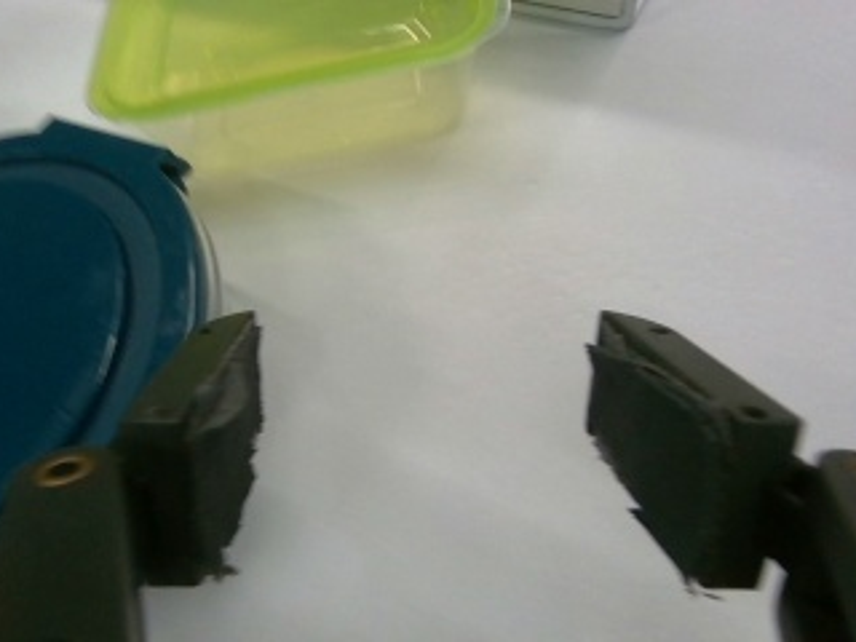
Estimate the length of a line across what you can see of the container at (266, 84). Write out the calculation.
Real size ~ 14.8 cm
Edges: (92, 86), (464, 86)
Size in the image = 464 - 92 = 372 px
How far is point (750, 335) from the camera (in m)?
0.181
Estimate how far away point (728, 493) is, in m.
0.068
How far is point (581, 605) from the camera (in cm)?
15.9
